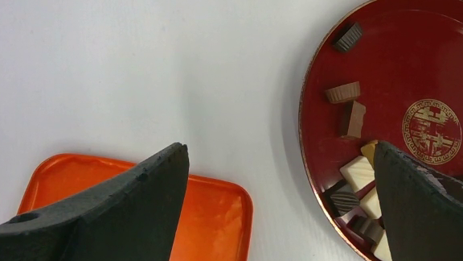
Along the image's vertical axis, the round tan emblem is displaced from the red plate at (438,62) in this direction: down.
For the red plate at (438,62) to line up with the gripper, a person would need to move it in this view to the left.
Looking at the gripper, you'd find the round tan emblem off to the right in this shot.
